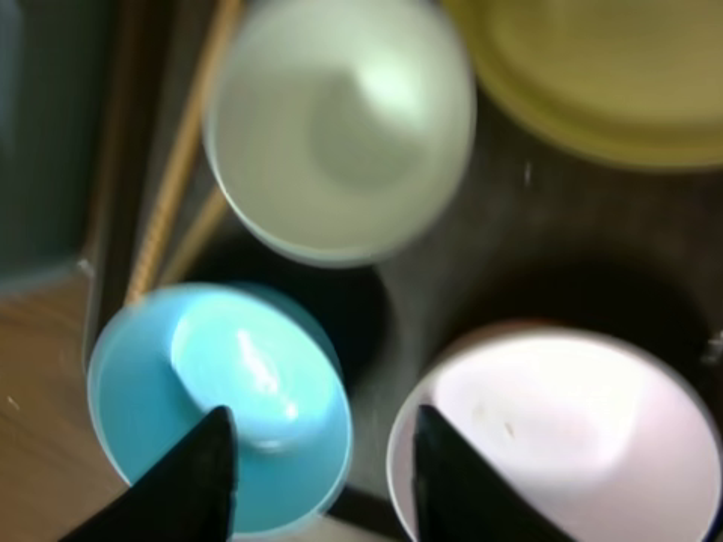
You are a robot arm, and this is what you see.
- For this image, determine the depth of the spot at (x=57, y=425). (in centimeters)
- Close to 27.7 cm.
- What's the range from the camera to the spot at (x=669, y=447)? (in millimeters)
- About 203 mm.
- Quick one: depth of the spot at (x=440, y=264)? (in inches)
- 9.0 in, roughly.
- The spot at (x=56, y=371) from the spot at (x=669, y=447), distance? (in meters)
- Somewhere around 0.305 m.
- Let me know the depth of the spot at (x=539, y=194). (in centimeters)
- Around 21.6 cm.
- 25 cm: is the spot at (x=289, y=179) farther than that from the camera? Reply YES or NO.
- NO
